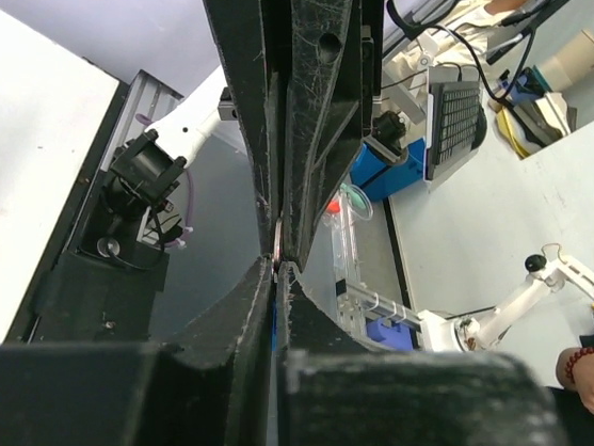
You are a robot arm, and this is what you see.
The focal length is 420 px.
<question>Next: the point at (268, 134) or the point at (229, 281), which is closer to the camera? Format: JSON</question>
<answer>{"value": "point at (268, 134)"}</answer>
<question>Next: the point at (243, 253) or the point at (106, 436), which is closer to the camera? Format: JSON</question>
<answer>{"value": "point at (106, 436)"}</answer>
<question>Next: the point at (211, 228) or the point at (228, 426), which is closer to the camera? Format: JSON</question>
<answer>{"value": "point at (228, 426)"}</answer>
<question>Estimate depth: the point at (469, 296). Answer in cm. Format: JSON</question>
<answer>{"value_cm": 231.9}</answer>
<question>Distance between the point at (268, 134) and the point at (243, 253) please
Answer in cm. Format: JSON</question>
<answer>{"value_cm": 59.9}</answer>
